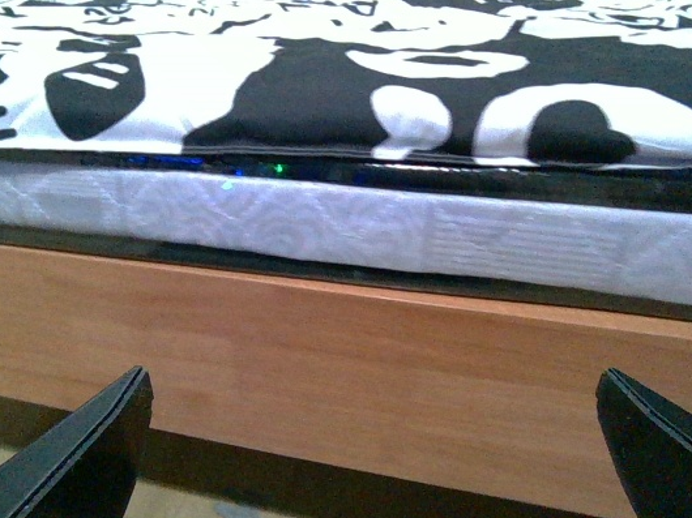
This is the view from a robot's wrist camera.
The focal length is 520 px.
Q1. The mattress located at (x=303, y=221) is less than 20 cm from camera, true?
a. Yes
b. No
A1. b

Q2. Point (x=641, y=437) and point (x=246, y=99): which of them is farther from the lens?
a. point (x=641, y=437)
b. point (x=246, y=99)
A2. b

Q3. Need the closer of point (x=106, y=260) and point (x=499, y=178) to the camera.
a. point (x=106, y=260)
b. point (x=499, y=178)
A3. b

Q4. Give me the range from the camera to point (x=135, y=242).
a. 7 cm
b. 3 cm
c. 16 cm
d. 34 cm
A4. d

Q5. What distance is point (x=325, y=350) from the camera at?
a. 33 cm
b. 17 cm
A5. a

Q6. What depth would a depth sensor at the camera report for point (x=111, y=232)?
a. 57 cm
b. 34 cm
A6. b

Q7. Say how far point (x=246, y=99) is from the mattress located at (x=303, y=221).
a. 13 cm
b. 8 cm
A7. b

